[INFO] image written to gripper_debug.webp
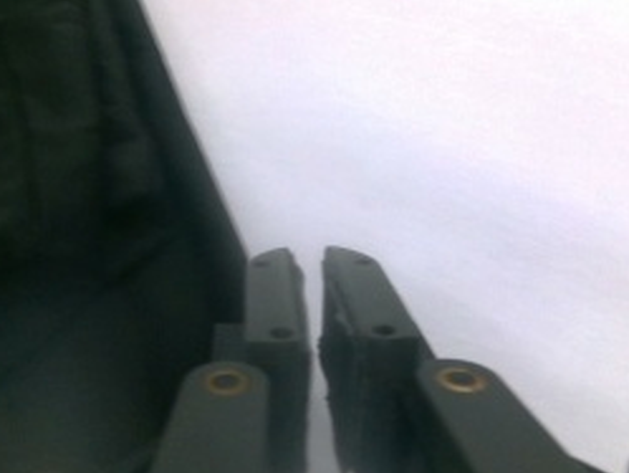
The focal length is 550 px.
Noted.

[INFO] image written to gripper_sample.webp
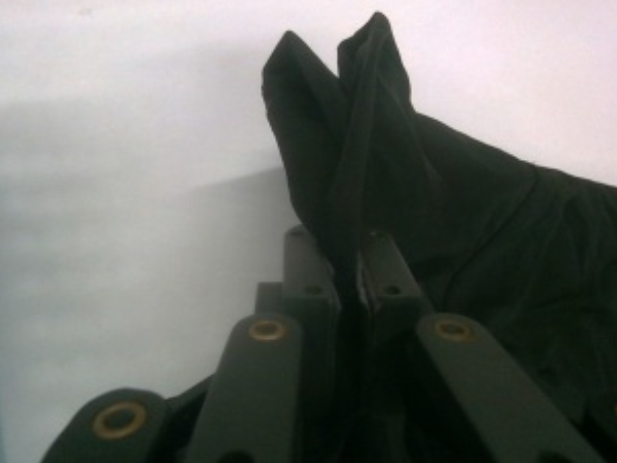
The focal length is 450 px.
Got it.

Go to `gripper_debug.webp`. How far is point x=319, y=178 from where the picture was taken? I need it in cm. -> 16.2
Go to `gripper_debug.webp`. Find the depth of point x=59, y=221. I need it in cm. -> 16.0
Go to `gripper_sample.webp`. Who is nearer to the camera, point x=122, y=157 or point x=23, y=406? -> point x=23, y=406
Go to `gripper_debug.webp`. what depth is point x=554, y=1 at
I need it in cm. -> 21.3
